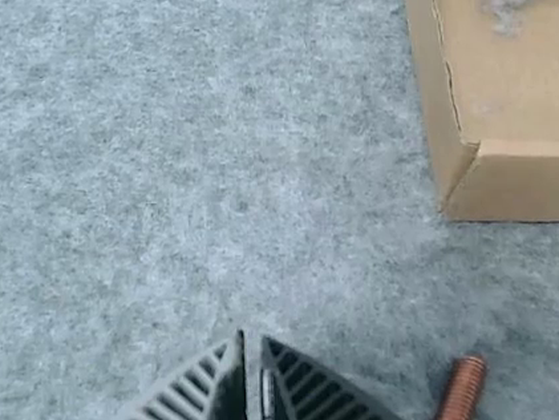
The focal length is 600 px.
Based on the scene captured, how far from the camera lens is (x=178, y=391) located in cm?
10.7

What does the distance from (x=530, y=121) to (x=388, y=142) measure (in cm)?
5.3

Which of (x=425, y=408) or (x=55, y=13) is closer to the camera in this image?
(x=425, y=408)

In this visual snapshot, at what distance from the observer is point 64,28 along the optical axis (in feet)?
0.793

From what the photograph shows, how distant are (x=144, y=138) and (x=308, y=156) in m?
0.057

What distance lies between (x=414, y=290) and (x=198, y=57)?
12.0 centimetres

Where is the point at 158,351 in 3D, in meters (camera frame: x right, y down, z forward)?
(-0.035, 0.041, 0.173)

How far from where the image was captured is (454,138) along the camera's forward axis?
180 mm

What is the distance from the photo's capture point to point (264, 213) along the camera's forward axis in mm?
196

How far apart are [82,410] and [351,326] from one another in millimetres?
79

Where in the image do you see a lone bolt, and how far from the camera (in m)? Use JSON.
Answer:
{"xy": [461, 404], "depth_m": 0.158}

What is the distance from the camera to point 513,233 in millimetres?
191

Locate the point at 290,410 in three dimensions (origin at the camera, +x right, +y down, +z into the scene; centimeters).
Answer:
(0.2, 3.5, 10.3)

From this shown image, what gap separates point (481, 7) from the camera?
242mm

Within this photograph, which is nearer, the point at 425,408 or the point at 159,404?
the point at 159,404

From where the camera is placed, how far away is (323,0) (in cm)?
24.7

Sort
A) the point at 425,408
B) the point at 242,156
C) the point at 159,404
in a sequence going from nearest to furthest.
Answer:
the point at 159,404
the point at 425,408
the point at 242,156

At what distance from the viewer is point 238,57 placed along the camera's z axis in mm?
232
